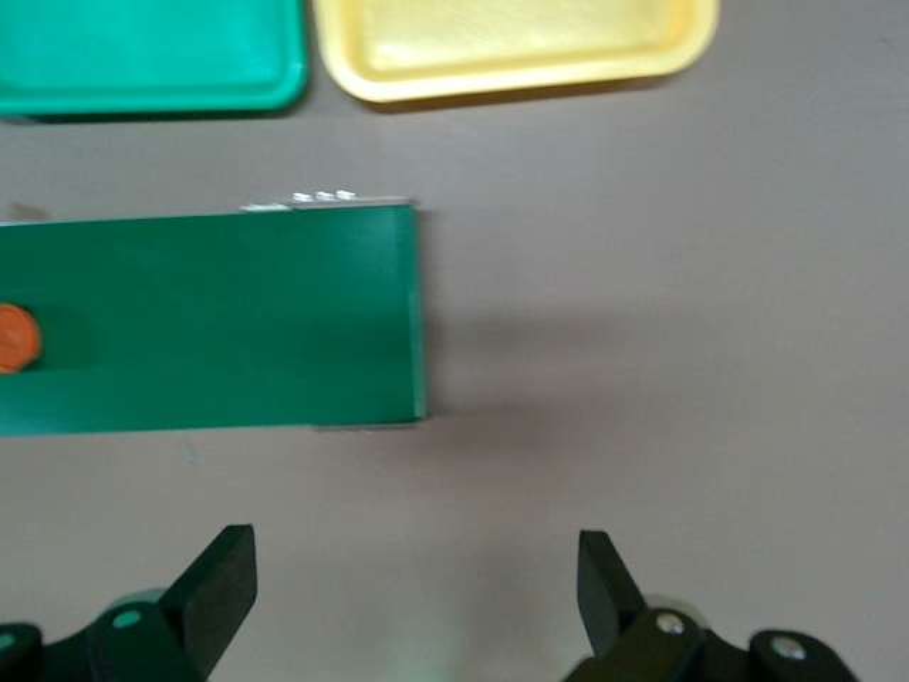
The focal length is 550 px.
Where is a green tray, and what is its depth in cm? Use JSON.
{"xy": [237, 318], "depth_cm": 37.1}
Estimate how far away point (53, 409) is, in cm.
38.5
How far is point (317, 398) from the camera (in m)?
0.39
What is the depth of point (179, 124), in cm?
40.8
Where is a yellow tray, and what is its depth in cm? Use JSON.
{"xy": [389, 50], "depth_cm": 39.4}
